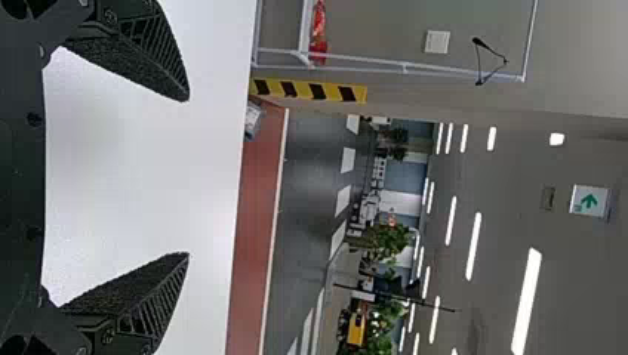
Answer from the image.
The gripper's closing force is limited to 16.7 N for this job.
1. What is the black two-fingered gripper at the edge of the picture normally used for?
It is normally used for grasping and holding objects.
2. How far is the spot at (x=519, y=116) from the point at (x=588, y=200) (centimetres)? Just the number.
120
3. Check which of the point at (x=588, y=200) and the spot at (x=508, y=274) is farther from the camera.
spot at (x=508, y=274)
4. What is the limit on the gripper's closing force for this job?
The gripper's closing force is limited to 16.7 N.
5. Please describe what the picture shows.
The picture shows a sideways view of a large indoor space with bright strip lights, green plants and a dark floor, seen past the two black fingers of a gripper and a plain white surface.
